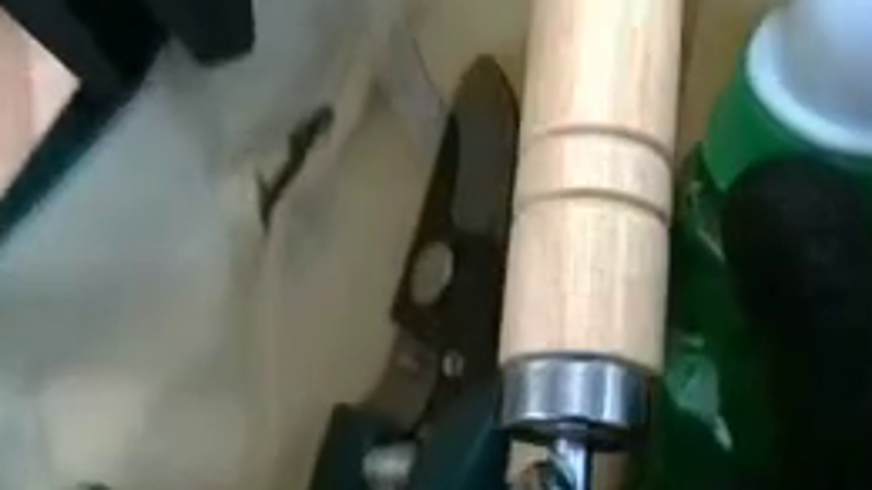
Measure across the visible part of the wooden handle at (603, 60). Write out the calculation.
Actual size ≈ 1.6 cm
Edges: (527, 56), (678, 65)
Size in the image = √((678 - 527)² + (65 - 56)²) = 151 px
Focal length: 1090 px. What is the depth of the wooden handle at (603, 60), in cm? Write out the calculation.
Depth = focal length · actual size / size in the image = 1090 · 1.6 / 151 = 11.5 cm
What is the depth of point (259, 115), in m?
0.159
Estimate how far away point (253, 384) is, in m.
0.168
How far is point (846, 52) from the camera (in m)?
0.121
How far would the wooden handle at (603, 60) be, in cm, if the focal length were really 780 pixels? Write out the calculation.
Depth = focal length · actual size / size in the image = 780 · 1.6 / 151 = 8.3 cm
